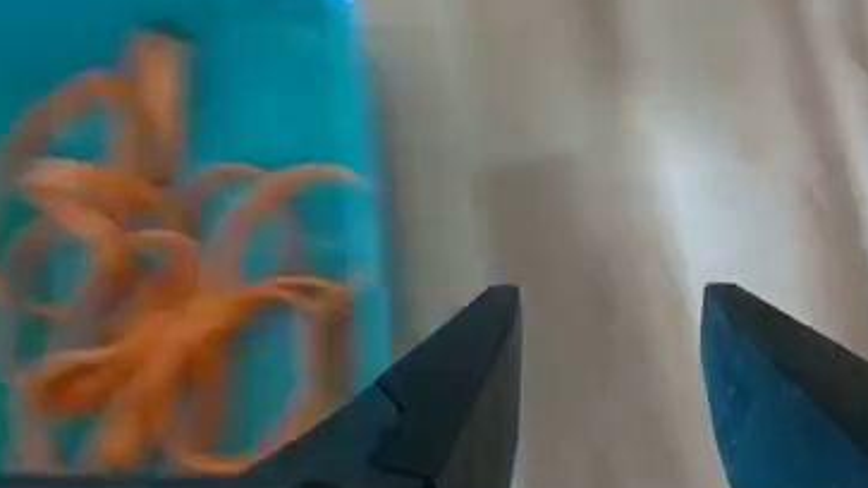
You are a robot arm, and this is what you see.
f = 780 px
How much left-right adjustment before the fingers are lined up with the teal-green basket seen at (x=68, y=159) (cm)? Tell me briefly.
Close to 12.9 centimeters left.
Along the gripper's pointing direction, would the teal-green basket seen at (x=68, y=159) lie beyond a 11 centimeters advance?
No.
